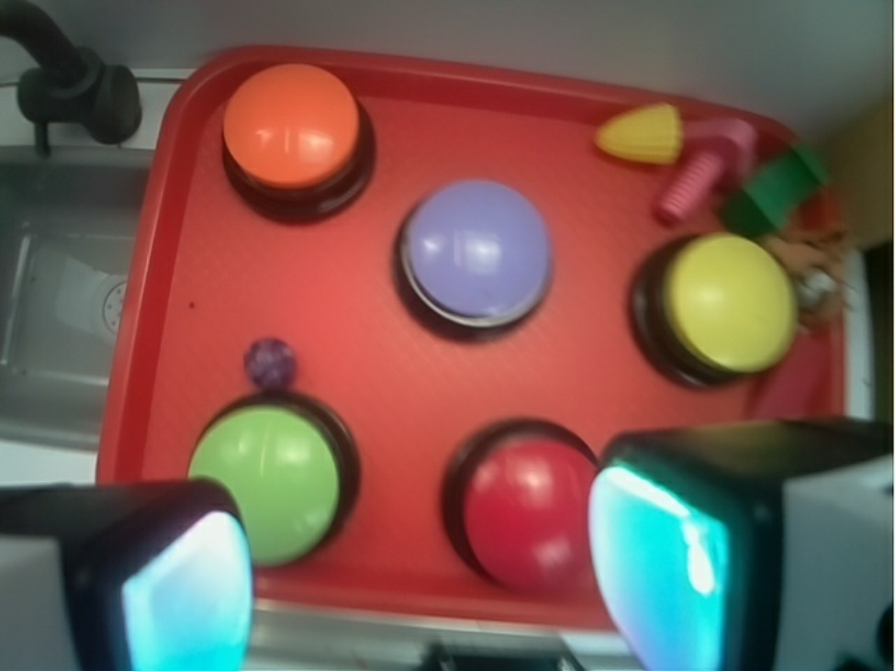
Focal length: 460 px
Q: need width of the purple button @ (477, 252)
(in mm)
A: Maybe 75 mm.
Q: Depth estimate for the purple button @ (477, 252), please. (in mm)
A: Approximately 225 mm.
